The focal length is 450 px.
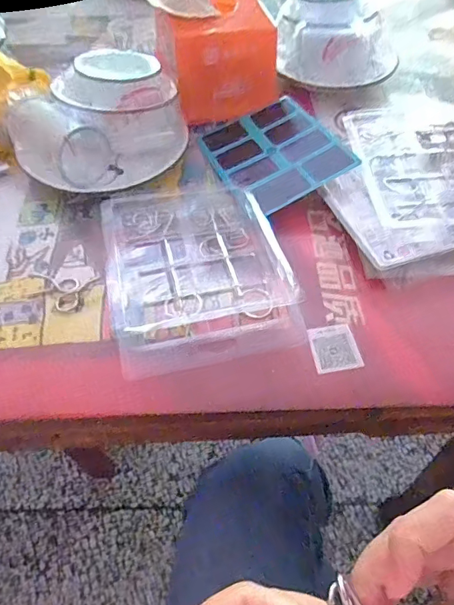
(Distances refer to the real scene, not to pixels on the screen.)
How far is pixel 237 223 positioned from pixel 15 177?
219 millimetres

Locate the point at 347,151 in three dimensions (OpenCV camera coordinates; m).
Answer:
(0.110, -0.136, 0.419)

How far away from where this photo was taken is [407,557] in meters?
0.165

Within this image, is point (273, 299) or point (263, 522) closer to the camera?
point (273, 299)

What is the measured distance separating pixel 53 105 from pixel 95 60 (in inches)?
2.44

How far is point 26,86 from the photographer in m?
0.470

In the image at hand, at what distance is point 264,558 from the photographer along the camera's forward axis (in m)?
0.904

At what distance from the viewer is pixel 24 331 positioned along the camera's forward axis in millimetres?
346

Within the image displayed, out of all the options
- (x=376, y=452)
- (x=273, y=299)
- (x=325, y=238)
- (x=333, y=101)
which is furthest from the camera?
(x=376, y=452)

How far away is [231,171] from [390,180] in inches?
5.99

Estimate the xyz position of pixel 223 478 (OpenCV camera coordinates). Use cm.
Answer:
(-0.7, 39.4, 98.4)

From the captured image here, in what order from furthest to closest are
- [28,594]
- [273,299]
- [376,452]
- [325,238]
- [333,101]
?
[376,452], [28,594], [333,101], [325,238], [273,299]

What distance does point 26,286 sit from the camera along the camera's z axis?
0.372 m

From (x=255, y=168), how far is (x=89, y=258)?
181 mm

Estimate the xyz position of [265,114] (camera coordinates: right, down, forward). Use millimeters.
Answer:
(43, -203, 512)

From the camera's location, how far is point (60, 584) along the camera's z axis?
870 mm

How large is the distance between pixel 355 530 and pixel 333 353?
2.476ft

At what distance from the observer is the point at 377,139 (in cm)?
44.1

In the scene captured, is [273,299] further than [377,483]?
No

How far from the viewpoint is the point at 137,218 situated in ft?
1.317

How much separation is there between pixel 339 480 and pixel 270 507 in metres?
0.165

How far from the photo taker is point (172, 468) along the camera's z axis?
38.91 inches

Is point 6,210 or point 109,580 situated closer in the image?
point 6,210
